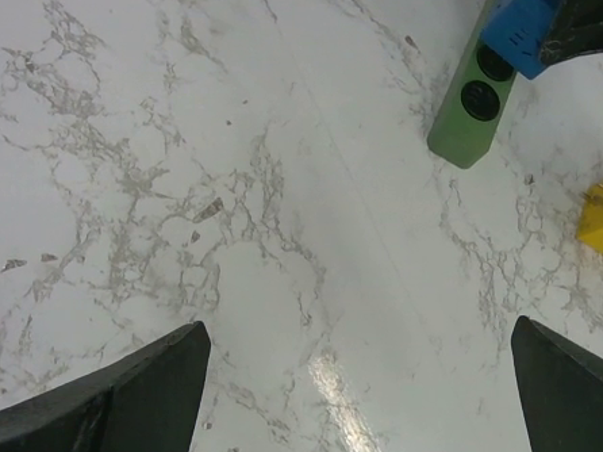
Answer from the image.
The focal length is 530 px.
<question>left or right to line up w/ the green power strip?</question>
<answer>Right.</answer>
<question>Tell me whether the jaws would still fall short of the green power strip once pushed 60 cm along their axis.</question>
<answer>Nope.</answer>
